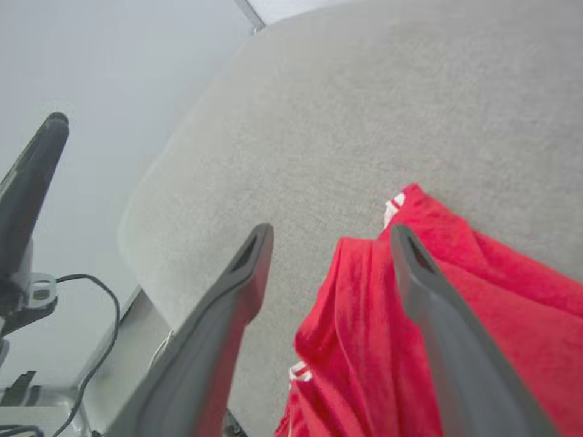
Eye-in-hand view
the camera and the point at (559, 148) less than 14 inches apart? Yes
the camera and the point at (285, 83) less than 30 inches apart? Yes
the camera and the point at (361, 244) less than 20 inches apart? Yes
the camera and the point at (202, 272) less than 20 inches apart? Yes
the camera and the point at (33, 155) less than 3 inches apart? No
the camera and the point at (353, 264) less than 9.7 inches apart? Yes
